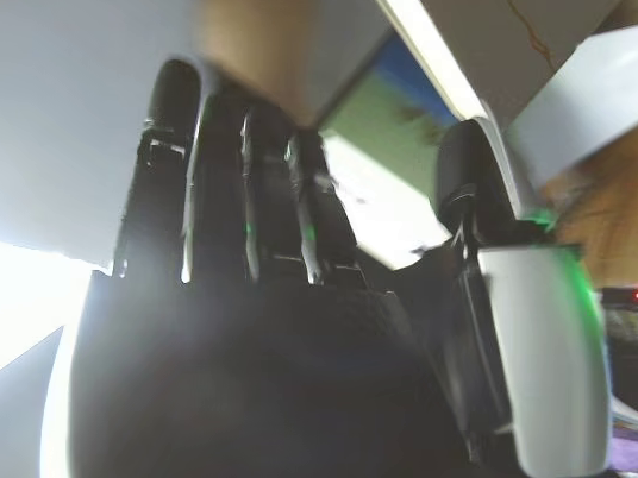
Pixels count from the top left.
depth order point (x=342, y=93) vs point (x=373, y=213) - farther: point (x=373, y=213)
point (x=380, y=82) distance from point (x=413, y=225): 6.0 inches
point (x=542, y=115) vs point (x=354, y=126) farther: point (x=542, y=115)
